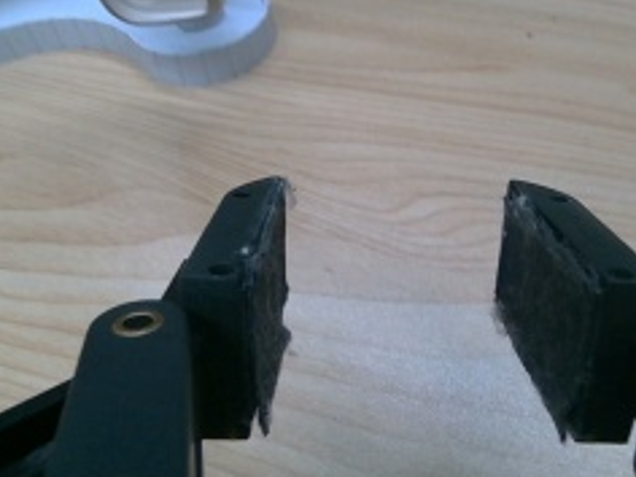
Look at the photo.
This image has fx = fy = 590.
**Question:** So how far is pixel 429,332 from pixel 532,149?
A: 77 mm
B: 52 mm
**Answer:** A

**Question:** Please determine how far apart pixel 475,227 and pixel 378,246 are.
A: 30 mm
B: 66 mm
**Answer:** A

**Question:** how far away is pixel 532,149 from the camera in this shot
A: 193 mm
B: 108 mm
**Answer:** A

**Question:** From the camera, how far is pixel 392,9?
A: 248 mm
B: 126 mm
**Answer:** A

**Question:** How far is pixel 475,227 from me, looking through this camera?
A: 388 mm
B: 177 mm
**Answer:** B

**Question:** how much deeper in the frame is pixel 575,66 than pixel 378,246
A: 100 mm
B: 61 mm
C: 37 mm
**Answer:** C

**Question:** how far away is pixel 392,9 from pixel 106,181
A: 89 mm
B: 139 mm
**Answer:** B

**Question:** Work out how far pixel 106,181 is from the camera's viewpoint.
A: 378 mm
B: 691 mm
C: 207 mm
**Answer:** C

